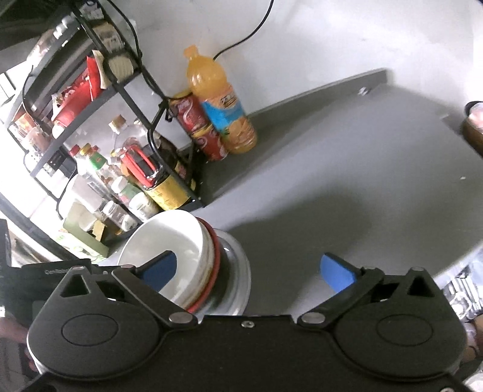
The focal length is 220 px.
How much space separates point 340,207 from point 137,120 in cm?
42.2

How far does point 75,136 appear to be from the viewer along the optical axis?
0.502 m

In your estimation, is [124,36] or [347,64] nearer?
[124,36]

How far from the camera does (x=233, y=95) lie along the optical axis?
45.7cm

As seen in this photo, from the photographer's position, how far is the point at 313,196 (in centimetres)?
37.9

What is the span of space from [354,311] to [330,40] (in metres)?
0.599

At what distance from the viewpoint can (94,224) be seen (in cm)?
56.1

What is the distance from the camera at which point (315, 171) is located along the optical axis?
0.412m

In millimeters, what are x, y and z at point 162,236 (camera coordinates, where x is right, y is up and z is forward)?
(-128, -57, 317)

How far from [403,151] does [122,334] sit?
1.528ft

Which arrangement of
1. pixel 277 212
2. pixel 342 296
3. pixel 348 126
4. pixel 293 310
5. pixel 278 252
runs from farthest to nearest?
pixel 348 126, pixel 277 212, pixel 278 252, pixel 293 310, pixel 342 296

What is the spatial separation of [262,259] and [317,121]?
0.362 meters

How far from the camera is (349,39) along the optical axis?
0.428m

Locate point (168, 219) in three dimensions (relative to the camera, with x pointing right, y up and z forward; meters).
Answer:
(-0.114, -0.030, 0.308)

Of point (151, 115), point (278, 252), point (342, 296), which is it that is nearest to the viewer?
point (342, 296)

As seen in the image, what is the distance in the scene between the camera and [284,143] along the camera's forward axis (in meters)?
0.510

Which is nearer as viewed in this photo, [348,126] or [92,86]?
[92,86]

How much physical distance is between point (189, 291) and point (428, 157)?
0.443 meters

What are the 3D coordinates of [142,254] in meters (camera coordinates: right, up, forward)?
(-0.160, -0.086, 0.305)

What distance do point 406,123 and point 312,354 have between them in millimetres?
518

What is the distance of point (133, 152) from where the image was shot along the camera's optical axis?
0.393 meters

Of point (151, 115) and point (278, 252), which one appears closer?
point (278, 252)

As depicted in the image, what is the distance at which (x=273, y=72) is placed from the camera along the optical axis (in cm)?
49.2
